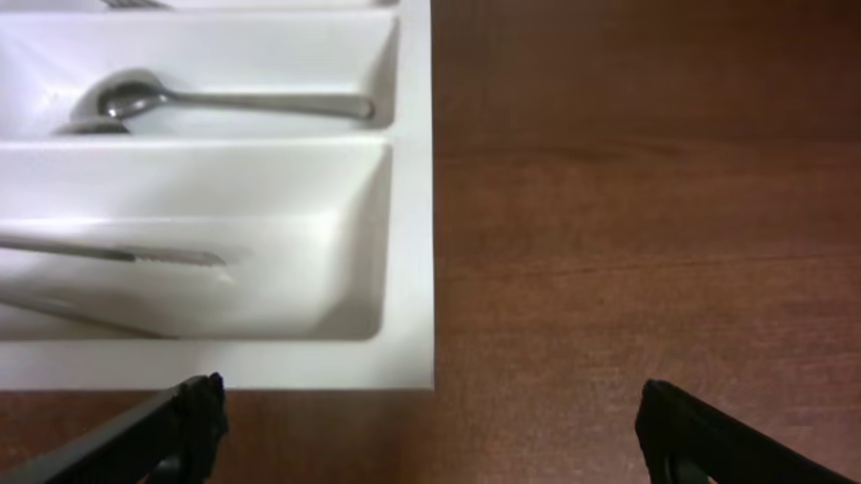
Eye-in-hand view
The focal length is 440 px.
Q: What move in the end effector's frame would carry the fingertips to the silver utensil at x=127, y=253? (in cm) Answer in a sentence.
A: It's 15.8 cm left, 3.0 cm down and 13.1 cm forward in the gripper's frame.
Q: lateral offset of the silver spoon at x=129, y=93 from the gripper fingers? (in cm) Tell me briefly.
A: 18.5 cm left.
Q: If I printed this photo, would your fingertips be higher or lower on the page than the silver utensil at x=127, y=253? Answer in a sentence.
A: The fingertips are lower in the photo.
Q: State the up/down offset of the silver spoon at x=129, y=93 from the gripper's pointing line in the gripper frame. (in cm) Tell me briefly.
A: 4.3 cm up in the wrist view.
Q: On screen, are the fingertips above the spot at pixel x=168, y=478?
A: Yes.
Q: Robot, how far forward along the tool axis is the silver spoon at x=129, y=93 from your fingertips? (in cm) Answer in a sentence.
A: It's 20.8 cm.
